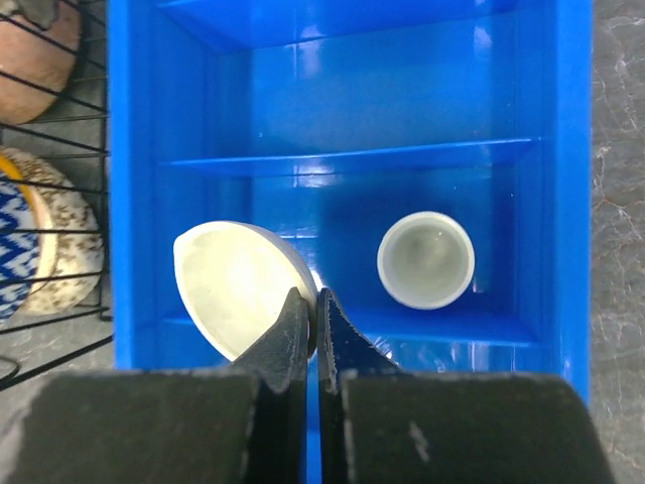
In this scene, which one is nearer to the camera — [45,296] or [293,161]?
[293,161]

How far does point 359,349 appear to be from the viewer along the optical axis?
8.9cm

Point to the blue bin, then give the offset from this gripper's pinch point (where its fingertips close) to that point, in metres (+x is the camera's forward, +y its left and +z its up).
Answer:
(121, 203), offset (0.037, 0.093, 0.040)

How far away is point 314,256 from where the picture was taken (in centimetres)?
24.2

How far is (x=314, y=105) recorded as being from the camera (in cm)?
23.8

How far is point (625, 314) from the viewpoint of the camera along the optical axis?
20.1cm

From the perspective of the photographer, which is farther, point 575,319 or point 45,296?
point 45,296

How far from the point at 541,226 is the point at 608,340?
10.0 cm

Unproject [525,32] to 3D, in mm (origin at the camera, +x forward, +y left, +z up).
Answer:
(177, -93, 95)

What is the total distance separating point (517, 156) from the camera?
184 mm

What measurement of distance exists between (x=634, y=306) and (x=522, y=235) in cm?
7.5

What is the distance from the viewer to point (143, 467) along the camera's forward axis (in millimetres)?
30

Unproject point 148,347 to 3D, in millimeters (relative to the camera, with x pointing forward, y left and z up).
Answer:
(199, 87, -53)

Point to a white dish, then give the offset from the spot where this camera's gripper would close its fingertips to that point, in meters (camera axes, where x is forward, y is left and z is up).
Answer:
[238, 287], offset (0.012, 0.032, 0.002)

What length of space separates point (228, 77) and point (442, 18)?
133mm

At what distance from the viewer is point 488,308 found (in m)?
0.214

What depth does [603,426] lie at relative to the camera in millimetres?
205

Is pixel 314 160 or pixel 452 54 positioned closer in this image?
pixel 314 160

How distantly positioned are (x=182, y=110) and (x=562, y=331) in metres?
0.210
